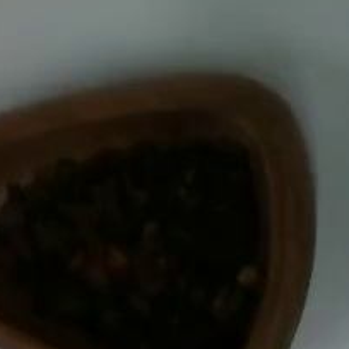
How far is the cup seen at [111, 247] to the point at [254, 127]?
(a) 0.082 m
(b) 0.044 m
b
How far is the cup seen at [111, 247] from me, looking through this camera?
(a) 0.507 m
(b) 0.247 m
b
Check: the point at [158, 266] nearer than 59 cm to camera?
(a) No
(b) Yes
b
